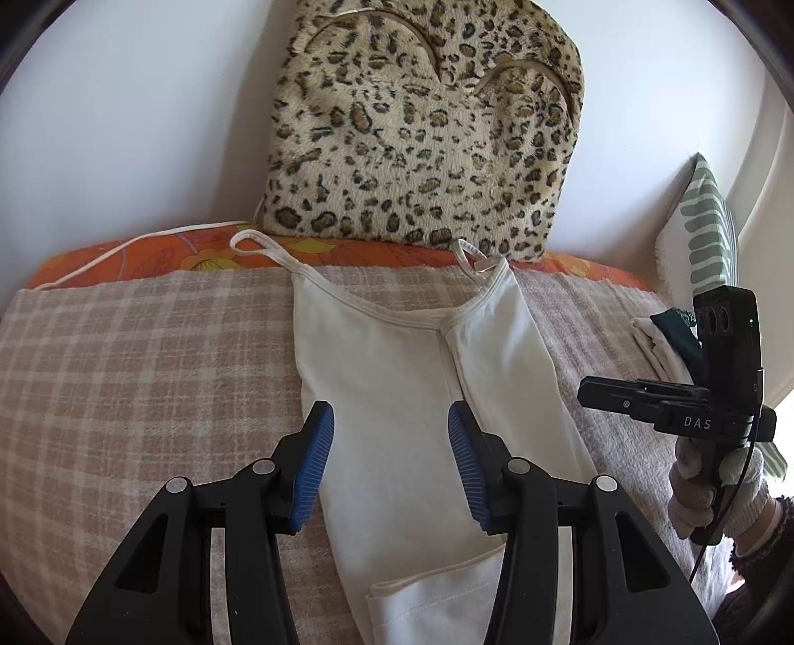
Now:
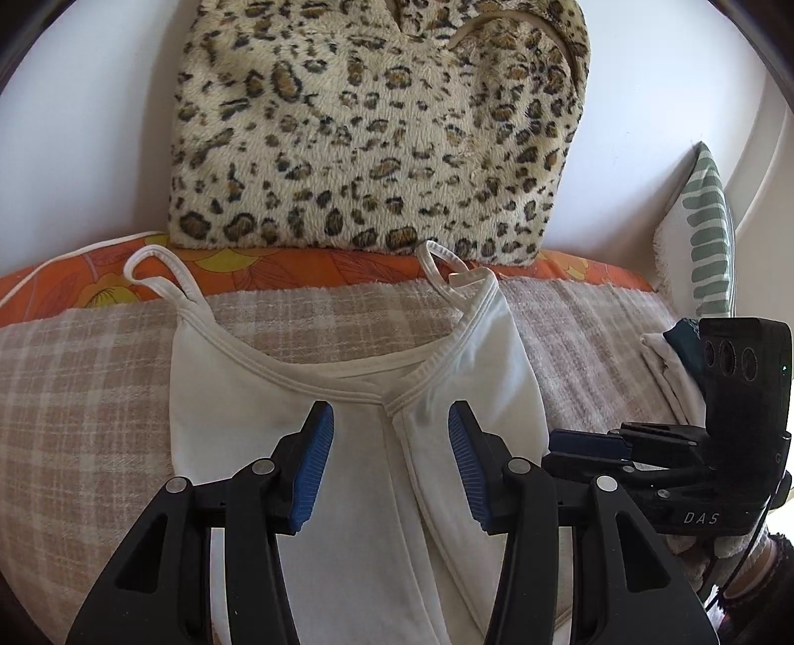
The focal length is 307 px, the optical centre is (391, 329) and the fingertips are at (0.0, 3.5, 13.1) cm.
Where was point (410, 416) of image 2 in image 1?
[457, 333]
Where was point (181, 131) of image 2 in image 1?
[279, 146]
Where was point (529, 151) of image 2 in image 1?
[534, 172]
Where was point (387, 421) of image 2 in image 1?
[442, 339]
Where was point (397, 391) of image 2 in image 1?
[447, 318]
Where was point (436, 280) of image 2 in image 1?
[466, 266]
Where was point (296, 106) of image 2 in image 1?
[367, 136]
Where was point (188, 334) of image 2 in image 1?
[307, 285]
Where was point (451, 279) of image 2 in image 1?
[476, 265]
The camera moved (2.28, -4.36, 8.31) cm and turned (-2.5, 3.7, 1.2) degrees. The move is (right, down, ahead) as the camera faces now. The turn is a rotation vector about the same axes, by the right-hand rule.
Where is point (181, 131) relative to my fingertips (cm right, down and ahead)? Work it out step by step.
In image 1: (279, 146)
Lens distortion: too large to triangulate
Estimated depth ~ 14.4 cm
Right of the camera ~ -15.0 cm
Down from the camera ~ -14.1 cm
Offset = (right, down, depth) - fingertips = (-15.0, -14.1, 14.4) - (0.0, 3.5, 13.1) = (-15.0, -17.6, 1.3) cm
Between the fingers? no
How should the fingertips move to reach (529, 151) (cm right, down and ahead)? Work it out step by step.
In image 1: (534, 172)
Lens distortion: too large to triangulate
Estimated depth ~ 22.7 cm
Right of the camera ~ 12.7 cm
Down from the camera ~ -16.5 cm
Offset = (right, down, depth) - fingertips = (12.7, -16.5, 22.7) - (0.0, 3.5, 13.1) = (12.7, -20.0, 9.6) cm
Between the fingers? no
